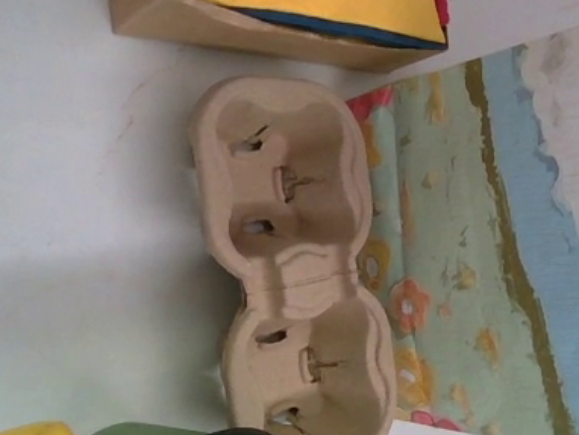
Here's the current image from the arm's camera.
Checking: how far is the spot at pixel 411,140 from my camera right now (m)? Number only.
0.343
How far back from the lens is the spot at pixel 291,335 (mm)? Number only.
349
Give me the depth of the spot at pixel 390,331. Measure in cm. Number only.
34.0
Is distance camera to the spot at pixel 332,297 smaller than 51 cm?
yes
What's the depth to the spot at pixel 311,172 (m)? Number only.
0.351
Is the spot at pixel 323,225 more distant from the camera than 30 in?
no
